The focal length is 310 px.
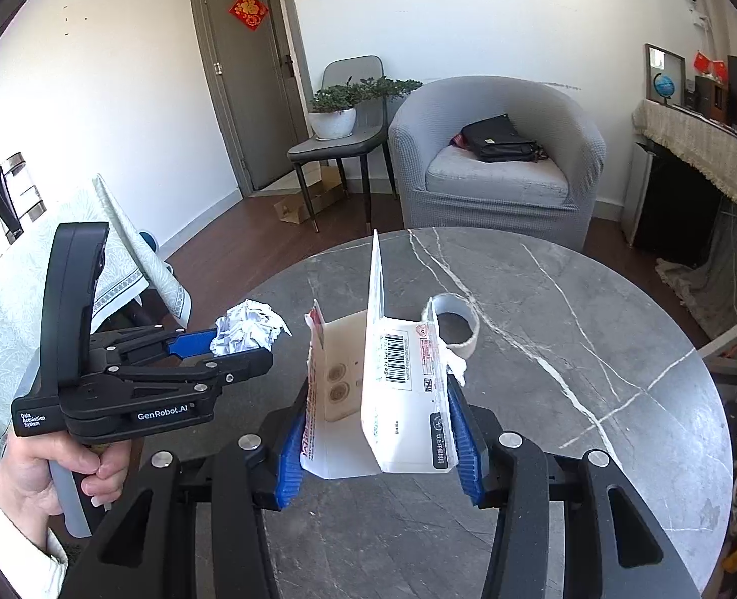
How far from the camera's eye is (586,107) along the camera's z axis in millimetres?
933

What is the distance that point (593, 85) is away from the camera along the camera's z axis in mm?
846

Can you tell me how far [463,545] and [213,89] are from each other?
2527 mm

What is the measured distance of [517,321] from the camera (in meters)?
0.225

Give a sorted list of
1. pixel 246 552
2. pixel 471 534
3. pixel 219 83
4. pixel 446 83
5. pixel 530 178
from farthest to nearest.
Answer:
pixel 219 83, pixel 446 83, pixel 530 178, pixel 471 534, pixel 246 552

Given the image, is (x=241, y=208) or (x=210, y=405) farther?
(x=241, y=208)

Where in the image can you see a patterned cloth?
(17,276)

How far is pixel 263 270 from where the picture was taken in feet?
4.363

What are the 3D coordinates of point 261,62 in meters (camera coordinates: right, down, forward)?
(-0.883, -1.899, 1.832)

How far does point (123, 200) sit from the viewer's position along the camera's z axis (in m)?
1.350

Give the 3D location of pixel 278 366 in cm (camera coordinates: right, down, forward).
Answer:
(-7.2, 5.2, 23.4)

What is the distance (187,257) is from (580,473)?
197.8cm

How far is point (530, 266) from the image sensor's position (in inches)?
10.72

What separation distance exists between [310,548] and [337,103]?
130.8 centimetres

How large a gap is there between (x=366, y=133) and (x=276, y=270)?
0.723 meters

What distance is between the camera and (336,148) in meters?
1.152

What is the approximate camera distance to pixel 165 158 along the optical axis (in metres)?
1.531

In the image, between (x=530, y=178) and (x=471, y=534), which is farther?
(x=530, y=178)
